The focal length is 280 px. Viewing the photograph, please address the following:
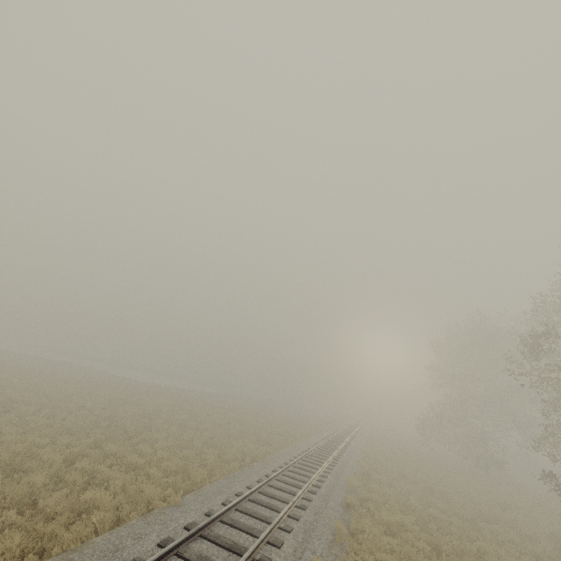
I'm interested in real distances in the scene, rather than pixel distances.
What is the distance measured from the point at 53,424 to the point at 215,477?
32.7 ft

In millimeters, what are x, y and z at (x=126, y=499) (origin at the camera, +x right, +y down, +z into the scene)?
(-5090, 7236, 9281)

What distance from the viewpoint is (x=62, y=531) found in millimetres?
6840

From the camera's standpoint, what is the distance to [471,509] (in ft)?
54.3

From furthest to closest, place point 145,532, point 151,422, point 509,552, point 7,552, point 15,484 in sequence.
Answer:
point 151,422 > point 509,552 > point 15,484 > point 145,532 > point 7,552

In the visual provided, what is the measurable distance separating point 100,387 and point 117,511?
83.6 ft

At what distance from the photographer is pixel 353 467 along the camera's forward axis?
19.9 metres

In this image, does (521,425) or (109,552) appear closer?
(109,552)

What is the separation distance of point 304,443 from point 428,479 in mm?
9912

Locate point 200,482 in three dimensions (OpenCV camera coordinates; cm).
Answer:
(-335, 845, 1173)

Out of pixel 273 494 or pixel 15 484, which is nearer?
pixel 15 484

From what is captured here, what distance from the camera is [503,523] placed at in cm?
1570

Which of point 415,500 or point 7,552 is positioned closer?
point 7,552

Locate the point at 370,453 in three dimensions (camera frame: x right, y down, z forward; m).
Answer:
(8.57, 16.52, 26.77)

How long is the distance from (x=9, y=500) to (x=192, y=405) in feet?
83.6

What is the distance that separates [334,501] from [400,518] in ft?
9.46

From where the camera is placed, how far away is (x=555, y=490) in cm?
1612

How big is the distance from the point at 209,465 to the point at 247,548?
299 inches

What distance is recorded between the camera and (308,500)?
11602mm

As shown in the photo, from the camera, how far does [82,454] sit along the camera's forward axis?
12.2m

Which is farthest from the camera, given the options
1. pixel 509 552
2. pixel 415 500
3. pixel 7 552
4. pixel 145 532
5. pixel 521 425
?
pixel 521 425
